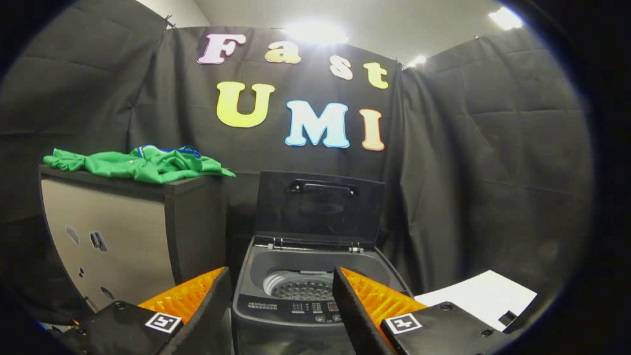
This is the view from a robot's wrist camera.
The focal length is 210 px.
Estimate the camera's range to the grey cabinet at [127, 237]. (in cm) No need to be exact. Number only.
20

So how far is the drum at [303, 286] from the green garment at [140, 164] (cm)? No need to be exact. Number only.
48

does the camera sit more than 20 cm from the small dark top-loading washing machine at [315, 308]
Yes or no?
Yes.

